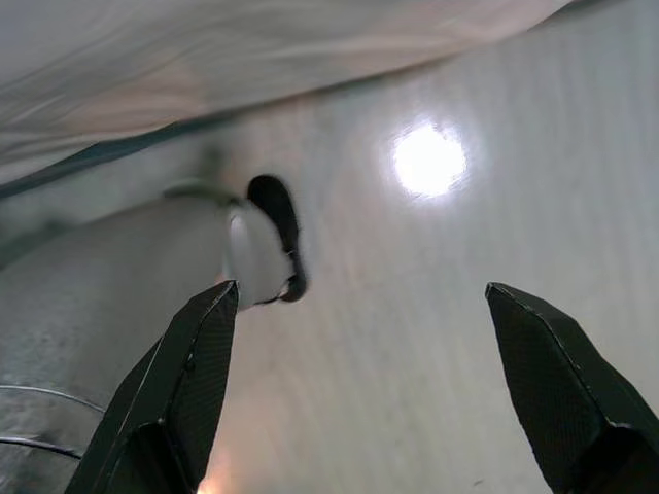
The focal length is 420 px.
How broad is the bright glare located at (429,161)? [cm] Digits only. 10.3
